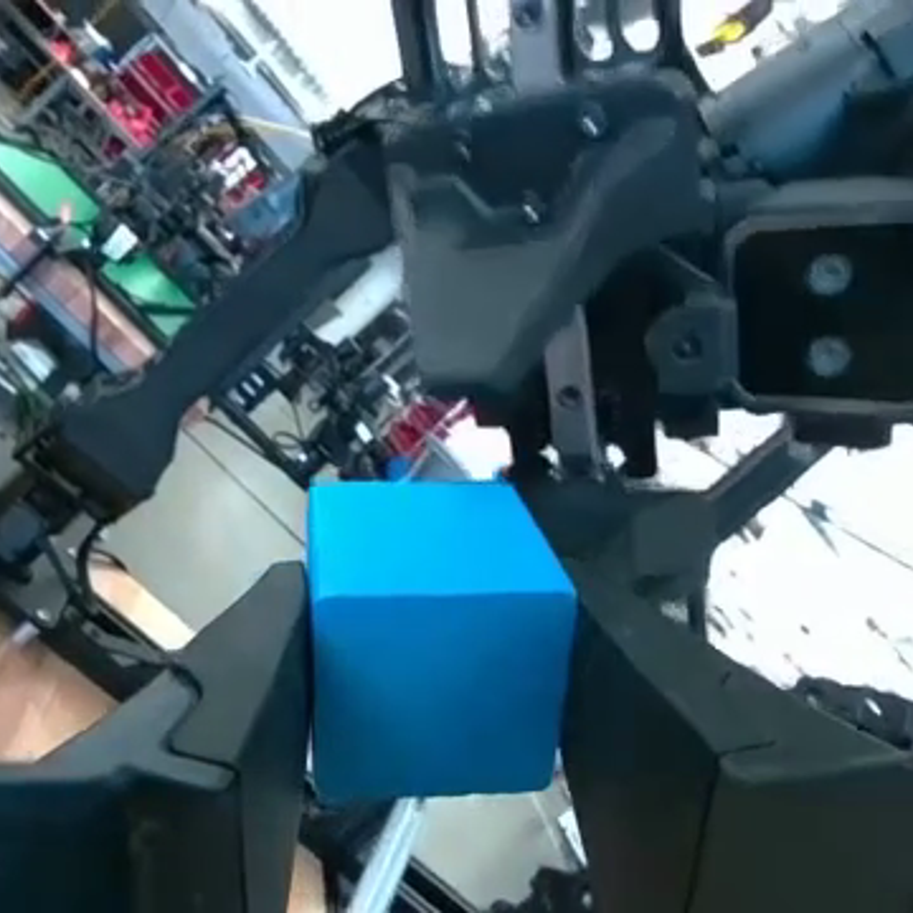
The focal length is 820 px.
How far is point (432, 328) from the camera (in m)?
0.131
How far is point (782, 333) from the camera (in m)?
0.187
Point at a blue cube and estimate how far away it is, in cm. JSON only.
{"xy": [440, 637], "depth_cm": 9.3}
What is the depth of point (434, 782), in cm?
10.0
